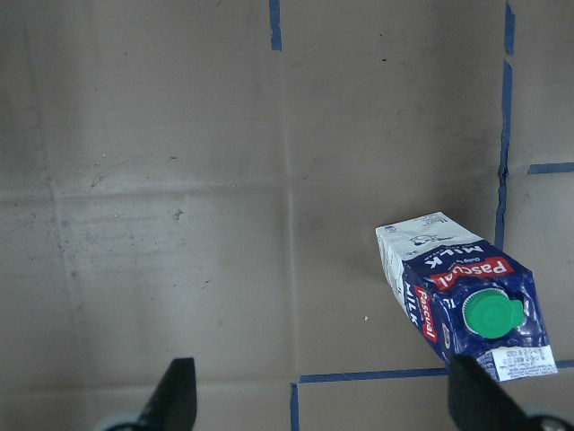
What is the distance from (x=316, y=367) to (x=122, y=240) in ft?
0.880

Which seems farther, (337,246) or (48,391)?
(48,391)

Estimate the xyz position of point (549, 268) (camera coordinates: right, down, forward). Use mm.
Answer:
(298, 61, 476)

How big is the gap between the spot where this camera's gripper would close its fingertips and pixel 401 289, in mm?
234

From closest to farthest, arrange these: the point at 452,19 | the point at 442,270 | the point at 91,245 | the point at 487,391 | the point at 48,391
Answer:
1. the point at 487,391
2. the point at 442,270
3. the point at 452,19
4. the point at 91,245
5. the point at 48,391

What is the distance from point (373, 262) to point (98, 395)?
1.200ft

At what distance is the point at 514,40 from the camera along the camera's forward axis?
1.396 feet

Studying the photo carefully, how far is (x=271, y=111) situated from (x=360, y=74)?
9.9 cm

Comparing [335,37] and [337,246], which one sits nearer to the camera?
[335,37]

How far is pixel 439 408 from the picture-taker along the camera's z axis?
51.1 cm

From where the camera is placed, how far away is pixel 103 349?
1.605 ft

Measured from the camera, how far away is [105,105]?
433 mm

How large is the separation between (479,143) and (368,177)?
0.405 feet

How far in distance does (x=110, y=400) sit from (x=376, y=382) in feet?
1.054

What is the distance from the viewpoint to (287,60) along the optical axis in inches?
16.79

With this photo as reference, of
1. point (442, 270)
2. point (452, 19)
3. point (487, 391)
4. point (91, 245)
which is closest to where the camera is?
point (487, 391)

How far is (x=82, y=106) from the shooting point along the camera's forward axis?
1.421ft

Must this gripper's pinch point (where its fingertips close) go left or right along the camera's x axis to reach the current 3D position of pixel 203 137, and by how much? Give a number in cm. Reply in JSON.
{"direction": "left", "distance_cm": 10.2}

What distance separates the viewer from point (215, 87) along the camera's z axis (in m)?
0.431

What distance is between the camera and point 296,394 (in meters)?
0.504

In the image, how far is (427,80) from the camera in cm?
43.2

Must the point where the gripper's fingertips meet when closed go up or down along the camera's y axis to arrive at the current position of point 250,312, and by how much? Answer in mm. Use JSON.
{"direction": "down", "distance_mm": 54}

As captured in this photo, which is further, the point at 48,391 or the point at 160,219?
the point at 48,391

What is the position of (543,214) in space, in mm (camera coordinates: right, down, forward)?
(284, -2, 463)

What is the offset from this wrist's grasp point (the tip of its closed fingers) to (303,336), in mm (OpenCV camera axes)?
(5, 84, 329)

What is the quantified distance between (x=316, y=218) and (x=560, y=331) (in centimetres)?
32.4

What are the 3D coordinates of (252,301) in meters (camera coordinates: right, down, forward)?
(-0.042, 0.098, 0.479)
